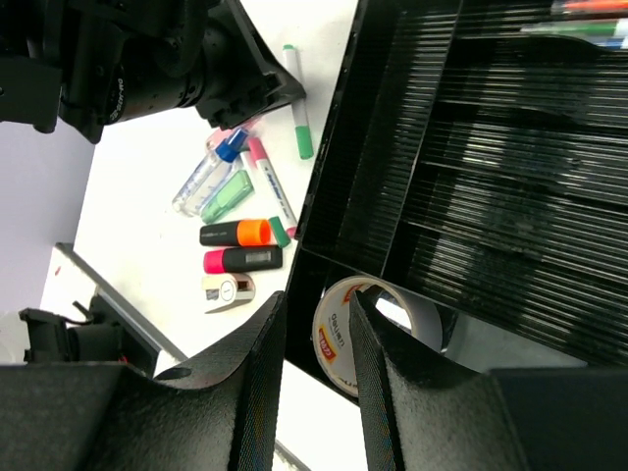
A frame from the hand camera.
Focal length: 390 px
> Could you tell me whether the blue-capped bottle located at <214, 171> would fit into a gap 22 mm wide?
No
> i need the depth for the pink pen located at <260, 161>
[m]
Approx. 0.397 m
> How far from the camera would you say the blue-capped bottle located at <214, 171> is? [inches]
Approx. 16.6 in
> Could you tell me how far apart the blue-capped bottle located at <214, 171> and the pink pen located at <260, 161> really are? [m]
Approx. 0.059 m
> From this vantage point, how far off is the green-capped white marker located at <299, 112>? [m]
Approx. 0.375 m
